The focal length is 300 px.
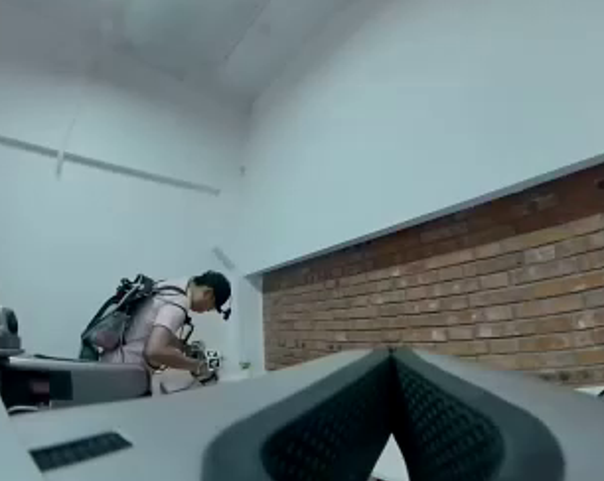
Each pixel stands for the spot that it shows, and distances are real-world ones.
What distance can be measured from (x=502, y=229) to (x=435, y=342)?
52.3cm

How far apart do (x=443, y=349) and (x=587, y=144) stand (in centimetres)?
89.7

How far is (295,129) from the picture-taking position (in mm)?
2004

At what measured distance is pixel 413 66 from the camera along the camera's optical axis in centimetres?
114.0

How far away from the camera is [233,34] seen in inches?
82.99

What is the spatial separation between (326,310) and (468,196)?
107.8 cm

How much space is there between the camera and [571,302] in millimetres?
659

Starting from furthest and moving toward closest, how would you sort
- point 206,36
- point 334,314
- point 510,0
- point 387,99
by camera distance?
point 206,36, point 334,314, point 387,99, point 510,0

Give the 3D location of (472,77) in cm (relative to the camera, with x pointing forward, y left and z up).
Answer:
(87.8, -60.3, 61.2)

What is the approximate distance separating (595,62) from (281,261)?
72.11 inches

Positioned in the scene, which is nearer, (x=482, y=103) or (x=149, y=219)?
(x=482, y=103)

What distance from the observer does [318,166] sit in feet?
5.522

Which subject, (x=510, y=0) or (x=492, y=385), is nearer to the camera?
(x=492, y=385)

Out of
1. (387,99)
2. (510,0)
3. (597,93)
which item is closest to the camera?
(597,93)

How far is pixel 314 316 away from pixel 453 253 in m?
0.985

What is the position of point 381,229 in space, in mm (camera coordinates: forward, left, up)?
(1213, -328, 43)

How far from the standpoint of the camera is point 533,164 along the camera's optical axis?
2.233 ft

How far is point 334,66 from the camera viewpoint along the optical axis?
171.3 cm

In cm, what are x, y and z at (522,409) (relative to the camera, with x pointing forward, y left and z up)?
(5.7, -5.2, -4.5)

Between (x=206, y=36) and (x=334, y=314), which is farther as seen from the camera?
(x=206, y=36)

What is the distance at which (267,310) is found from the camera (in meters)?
2.335

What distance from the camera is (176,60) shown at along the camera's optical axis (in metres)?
2.385

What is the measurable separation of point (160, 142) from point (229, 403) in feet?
9.100
